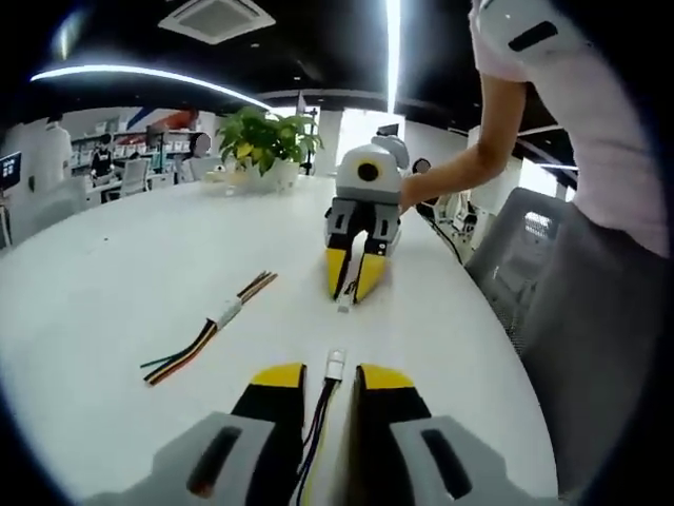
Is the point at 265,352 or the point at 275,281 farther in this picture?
the point at 275,281

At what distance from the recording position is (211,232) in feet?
1.044

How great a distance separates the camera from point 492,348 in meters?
0.150

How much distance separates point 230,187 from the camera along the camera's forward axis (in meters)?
0.661

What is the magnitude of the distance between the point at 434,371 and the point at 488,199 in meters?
5.167

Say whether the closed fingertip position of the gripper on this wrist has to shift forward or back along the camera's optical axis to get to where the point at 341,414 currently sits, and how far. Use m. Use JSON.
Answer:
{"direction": "back", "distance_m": 0.026}

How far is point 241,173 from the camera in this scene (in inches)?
25.05

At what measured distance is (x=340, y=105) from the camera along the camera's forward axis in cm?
442.1

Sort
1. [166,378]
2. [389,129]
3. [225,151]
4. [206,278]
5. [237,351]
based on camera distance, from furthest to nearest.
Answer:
1. [389,129]
2. [225,151]
3. [206,278]
4. [237,351]
5. [166,378]

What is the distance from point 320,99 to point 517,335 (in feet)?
18.892

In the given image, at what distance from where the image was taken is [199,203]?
0.509 metres

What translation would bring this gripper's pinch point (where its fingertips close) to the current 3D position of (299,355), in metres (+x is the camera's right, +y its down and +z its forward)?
(-0.022, 0.011, 0.010)

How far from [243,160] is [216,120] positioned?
646.1 centimetres

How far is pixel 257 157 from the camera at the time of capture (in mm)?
593

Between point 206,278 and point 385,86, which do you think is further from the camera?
point 385,86

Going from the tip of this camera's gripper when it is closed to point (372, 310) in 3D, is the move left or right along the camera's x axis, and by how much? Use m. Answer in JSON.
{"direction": "right", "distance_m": 0.034}

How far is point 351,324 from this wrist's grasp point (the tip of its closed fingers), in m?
0.050

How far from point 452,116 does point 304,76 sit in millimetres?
3299

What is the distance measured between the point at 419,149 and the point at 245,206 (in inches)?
203.32

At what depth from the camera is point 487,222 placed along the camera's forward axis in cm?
319.9

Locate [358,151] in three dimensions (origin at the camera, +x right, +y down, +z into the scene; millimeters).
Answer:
(23, -117, 217)

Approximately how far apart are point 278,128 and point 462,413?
0.760 metres

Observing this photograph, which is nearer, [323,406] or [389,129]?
[323,406]

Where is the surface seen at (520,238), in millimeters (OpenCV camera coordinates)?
(241, -29, 216)

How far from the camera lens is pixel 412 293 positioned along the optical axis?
0.226 metres

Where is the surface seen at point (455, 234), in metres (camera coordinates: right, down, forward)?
(2.321, -0.514, 3.894)

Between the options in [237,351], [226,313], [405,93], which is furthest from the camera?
[405,93]
